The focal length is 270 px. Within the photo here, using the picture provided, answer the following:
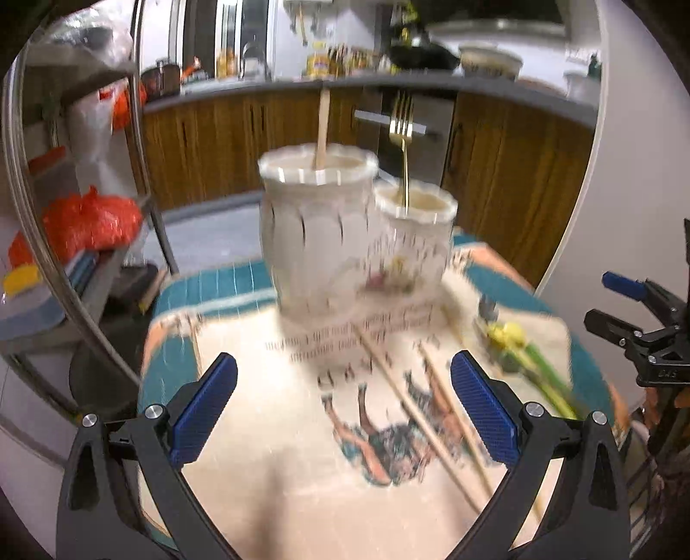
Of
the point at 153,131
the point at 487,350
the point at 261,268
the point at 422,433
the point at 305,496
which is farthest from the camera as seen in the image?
the point at 153,131

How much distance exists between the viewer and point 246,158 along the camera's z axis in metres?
1.36

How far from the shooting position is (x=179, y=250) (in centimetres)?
120.0

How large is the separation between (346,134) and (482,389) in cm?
134.4

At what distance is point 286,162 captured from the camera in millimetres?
192

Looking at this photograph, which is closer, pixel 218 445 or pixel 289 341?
pixel 218 445

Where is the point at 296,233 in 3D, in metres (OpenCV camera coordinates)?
(-0.029, -0.031, 0.165)

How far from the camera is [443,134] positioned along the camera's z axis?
2.038ft

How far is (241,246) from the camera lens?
123.9cm

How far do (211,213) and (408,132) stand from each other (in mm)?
1559

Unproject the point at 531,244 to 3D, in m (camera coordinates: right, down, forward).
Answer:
(0.415, -0.083, 0.466)

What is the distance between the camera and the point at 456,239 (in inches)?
14.03

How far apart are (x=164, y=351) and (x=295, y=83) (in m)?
1.54

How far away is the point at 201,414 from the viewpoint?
7.5 cm

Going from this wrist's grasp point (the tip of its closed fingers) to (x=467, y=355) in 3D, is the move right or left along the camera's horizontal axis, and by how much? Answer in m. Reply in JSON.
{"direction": "right", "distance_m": 0.054}

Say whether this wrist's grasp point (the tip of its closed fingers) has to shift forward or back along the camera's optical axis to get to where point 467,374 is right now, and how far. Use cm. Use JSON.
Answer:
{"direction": "back", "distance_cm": 3.7}

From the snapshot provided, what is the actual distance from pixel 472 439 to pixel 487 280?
20.2 centimetres

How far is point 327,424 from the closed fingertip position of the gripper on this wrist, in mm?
69

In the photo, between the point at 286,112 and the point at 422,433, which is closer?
the point at 422,433

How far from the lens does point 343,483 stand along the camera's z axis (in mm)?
129

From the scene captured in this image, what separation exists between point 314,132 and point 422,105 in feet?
3.11

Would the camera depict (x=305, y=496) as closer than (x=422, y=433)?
Yes

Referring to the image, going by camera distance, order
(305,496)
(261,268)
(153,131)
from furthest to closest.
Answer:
(153,131)
(261,268)
(305,496)

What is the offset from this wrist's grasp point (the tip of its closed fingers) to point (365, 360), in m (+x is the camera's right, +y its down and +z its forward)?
(0.019, 0.027, 0.074)

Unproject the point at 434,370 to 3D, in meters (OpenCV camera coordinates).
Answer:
(0.076, 0.071, 0.198)

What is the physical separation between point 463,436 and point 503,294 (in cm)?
18.6

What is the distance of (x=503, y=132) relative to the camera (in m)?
0.44
